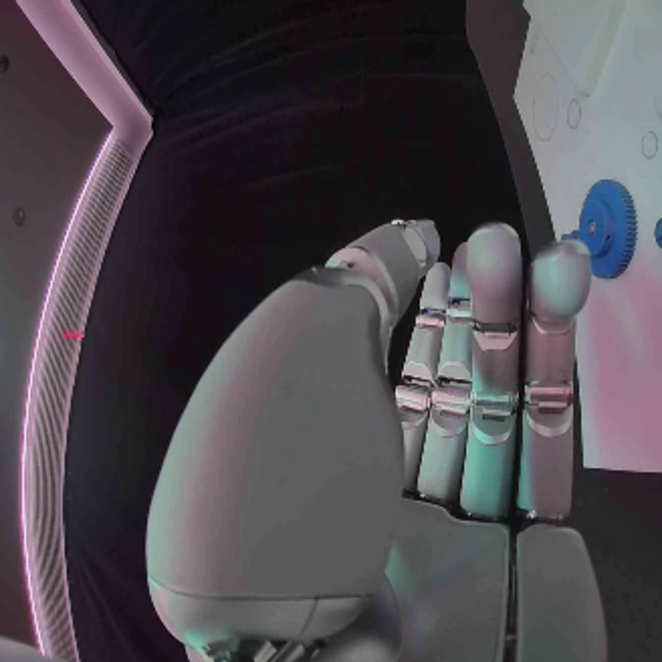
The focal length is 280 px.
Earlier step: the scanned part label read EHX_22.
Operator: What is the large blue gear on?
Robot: It is on the pale board at the right.
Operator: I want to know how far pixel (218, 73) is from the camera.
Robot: around 1.182m
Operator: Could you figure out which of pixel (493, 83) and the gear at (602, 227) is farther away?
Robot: pixel (493, 83)
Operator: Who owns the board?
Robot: Can't tell from the photo.
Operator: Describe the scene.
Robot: A grey robotic hand with jointed fingers reaches over a dark surface. A pale board with blue toothed parts is on the right. A curved, ribbed strip with a pinkish glow runs down the left side.
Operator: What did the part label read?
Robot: EHX_22
